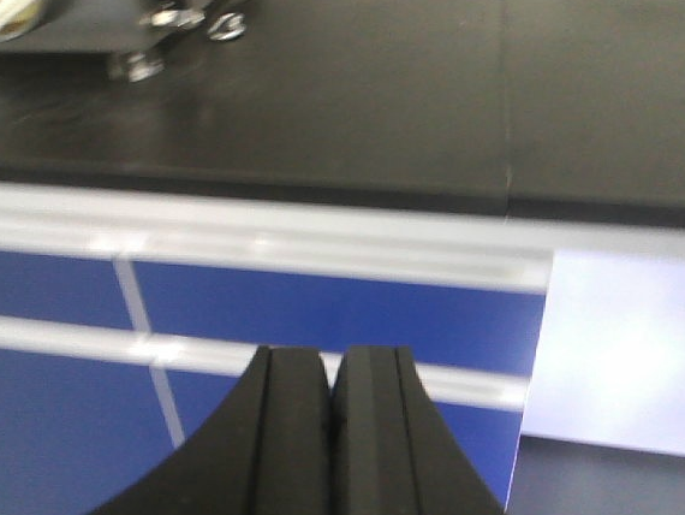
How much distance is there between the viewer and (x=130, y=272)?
0.59 m

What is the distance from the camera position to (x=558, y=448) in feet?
4.20

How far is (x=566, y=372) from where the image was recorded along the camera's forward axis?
3.835ft

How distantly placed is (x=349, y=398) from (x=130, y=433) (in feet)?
2.49

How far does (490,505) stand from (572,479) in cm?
131.5

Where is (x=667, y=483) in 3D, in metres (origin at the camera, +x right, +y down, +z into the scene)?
(0.628, 0.435, 1.175)

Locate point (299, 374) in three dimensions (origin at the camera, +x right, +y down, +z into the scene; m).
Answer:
(-0.008, 0.021, 0.109)

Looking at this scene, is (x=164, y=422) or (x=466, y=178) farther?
(x=164, y=422)

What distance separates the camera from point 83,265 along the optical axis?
0.59 meters

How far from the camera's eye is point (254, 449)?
8.6cm

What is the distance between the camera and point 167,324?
0.63m

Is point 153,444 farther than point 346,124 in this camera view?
Yes

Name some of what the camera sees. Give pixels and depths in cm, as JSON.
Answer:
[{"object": "blue drawer fronts", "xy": [267, 305], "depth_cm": 57.7}]

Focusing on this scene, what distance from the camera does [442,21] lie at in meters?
0.72

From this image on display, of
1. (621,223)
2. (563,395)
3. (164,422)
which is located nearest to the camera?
(621,223)

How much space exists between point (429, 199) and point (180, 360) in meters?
0.36

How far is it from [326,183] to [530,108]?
0.673 ft

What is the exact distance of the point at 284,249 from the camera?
0.52m
